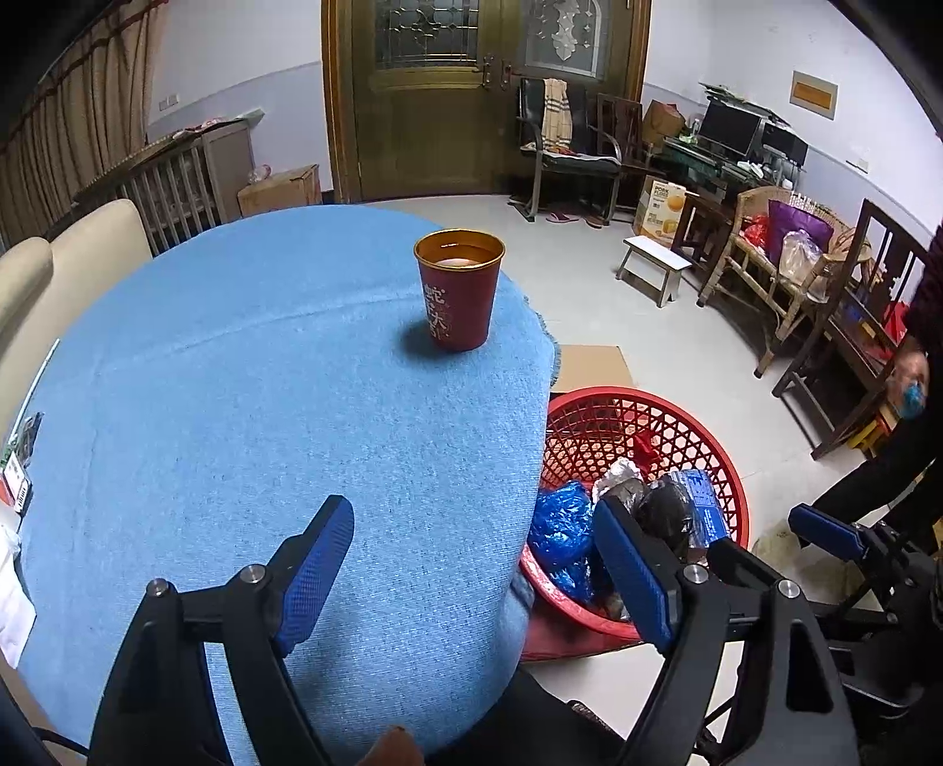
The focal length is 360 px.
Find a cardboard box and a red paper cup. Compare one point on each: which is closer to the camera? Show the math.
Cardboard box: at (296, 187), depth ≈ 156.0 cm
Red paper cup: at (453, 296), depth ≈ 24.9 cm
Depths: 24.9 < 156.0
Closer: red paper cup
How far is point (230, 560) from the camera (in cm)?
16.9
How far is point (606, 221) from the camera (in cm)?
203.3
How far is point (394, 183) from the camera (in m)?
2.107
